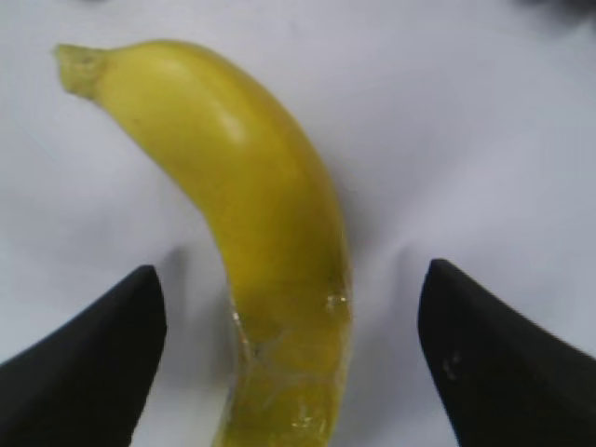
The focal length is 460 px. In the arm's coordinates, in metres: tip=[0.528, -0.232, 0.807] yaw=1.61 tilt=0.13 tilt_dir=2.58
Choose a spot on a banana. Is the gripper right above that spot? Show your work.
Banana: pixel (252, 214)
Spot straight below the gripper: (295, 302)
Gap right in the image ≈ -0.011 m
Gap up in the image ≈ 0.026 m
Image right, in the arm's axes = (cos(yaw), sin(yaw)) = (cos(1.61), sin(1.61)) = (-0.039, 0.999)
Image up, in the arm's axes = (-sin(yaw), cos(yaw)) = (-0.999, -0.039)
Move = gap right · image right + gap up · image up = -0.011 · (-0.039, 0.999) + 0.026 · (-0.999, -0.039) = (-0.026, -0.012) m
New position = tip + move = (0.528, -0.232) + (-0.026, -0.012) = (0.502, -0.244) m
Length of the move = √((-0.026)² + (-0.012)²) = 0.029 m
Lined up (within 0.02 m)? 0.029 ≥ 0.02, so no
